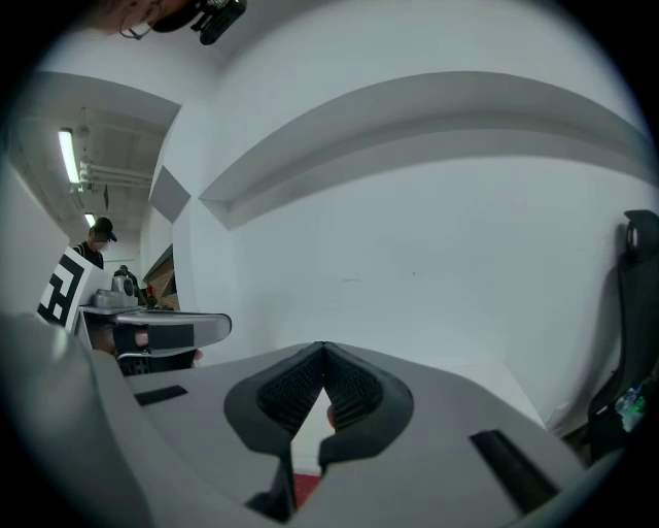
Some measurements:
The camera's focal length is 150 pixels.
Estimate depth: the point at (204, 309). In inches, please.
I'd say 21.6 inches.

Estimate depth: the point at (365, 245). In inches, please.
I'd say 16.6 inches.

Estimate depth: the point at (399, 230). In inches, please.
I'd say 15.1 inches.

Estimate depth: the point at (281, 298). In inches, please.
I'd say 22.0 inches.

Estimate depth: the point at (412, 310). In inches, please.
I'd say 14.9 inches.

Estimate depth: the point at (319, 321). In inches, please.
I'd say 19.5 inches.

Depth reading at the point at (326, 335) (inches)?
Roughly 19.1 inches.

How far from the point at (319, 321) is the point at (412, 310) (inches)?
About 11.2 inches apart.

